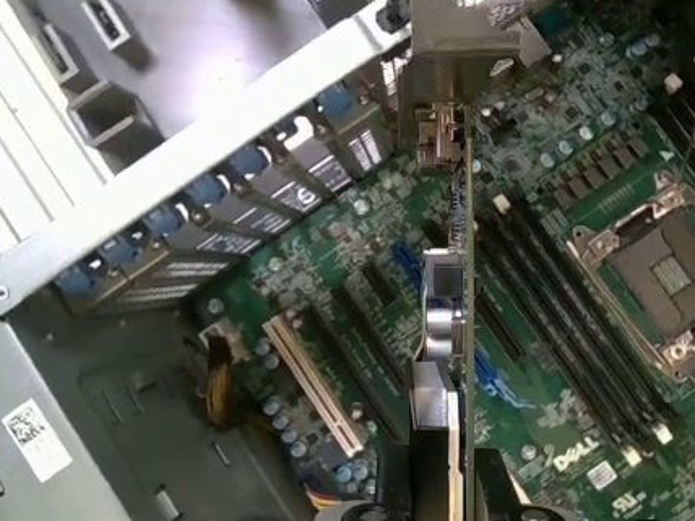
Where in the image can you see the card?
[448,302]

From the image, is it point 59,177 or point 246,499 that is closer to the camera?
point 246,499

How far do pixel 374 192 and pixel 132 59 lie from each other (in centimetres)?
17.1

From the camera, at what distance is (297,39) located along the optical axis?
39.0 centimetres

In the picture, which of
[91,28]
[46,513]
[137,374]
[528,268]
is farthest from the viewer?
[91,28]

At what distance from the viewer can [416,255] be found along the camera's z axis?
1.179ft

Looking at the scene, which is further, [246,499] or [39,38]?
[39,38]

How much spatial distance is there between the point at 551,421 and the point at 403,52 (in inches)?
8.61

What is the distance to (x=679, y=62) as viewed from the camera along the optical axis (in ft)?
1.125

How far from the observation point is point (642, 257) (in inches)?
13.47

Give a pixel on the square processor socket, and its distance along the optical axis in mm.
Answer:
(676, 275), 341 mm

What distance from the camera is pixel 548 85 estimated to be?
1.158 feet

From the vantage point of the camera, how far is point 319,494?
330 mm

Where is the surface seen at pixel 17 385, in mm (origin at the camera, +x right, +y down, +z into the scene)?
(-112, 42, 228)

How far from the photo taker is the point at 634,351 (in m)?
0.342

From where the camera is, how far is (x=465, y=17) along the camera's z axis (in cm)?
12.0

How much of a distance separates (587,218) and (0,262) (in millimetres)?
281

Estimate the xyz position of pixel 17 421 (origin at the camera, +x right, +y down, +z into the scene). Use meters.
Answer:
(-0.112, 0.054, 0.227)

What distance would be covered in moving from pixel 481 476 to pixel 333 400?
0.787 ft
